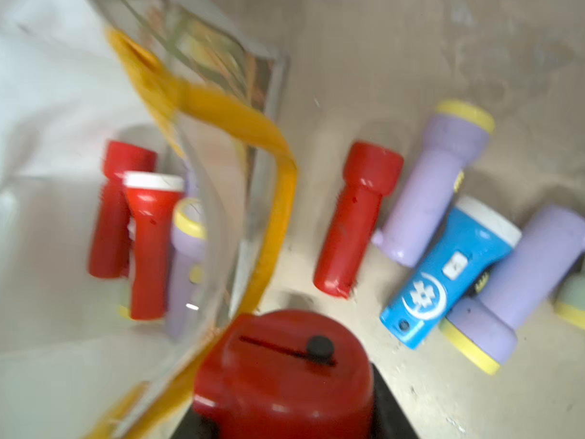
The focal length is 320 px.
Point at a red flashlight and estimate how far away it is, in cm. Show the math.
Pixel: (371, 168)
Edge pixels: (326, 293), (380, 147)
Size in the image = √((380 − 326)² + (293 − 147)²) = 156 px
Real size ≈ 11.7 cm
Distance from the camera = focal length × real size / size in the image = 320 × 11.7 / 156 = 24.0 cm
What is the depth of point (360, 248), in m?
0.266
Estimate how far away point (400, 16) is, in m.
0.292
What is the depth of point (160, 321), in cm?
28.9
